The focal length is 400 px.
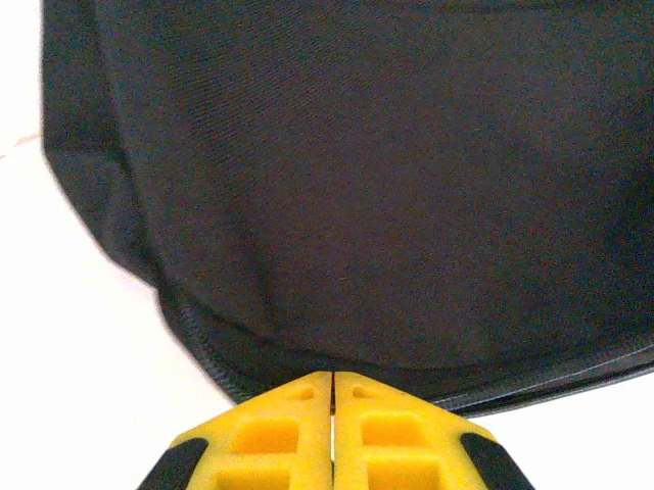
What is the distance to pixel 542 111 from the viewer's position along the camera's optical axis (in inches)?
6.53

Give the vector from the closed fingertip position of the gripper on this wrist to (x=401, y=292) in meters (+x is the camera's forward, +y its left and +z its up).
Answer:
(0.049, -0.024, 0.018)

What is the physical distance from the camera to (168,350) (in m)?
0.15

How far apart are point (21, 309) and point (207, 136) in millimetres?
94

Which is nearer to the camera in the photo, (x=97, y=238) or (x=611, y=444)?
(x=97, y=238)

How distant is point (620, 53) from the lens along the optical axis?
17.2 cm

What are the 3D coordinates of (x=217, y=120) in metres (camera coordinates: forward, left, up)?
(0.137, 0.038, 0.042)

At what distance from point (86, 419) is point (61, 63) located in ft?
0.42

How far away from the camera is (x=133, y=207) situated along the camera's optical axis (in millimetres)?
134

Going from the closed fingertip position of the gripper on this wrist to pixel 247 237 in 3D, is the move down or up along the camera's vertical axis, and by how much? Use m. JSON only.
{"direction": "up", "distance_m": 0.037}

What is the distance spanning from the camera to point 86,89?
139 mm

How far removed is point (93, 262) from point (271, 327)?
0.244ft

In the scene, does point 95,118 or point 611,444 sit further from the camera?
point 611,444

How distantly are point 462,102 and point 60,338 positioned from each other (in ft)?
0.58

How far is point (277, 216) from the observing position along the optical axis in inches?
5.56

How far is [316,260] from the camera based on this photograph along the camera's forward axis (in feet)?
0.46

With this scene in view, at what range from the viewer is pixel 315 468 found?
57 millimetres

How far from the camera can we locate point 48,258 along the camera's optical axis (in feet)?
0.48

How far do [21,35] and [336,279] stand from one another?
146 mm

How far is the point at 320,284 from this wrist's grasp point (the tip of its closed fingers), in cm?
5.0

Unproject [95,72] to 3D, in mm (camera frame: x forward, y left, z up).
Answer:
(138, 80, 59)

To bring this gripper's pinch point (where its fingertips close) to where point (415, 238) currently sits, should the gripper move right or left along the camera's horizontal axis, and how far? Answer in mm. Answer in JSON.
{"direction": "right", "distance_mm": 31}

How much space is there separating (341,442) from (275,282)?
0.08 m

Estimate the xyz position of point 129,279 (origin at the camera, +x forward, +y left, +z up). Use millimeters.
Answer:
(153, 76, -13)
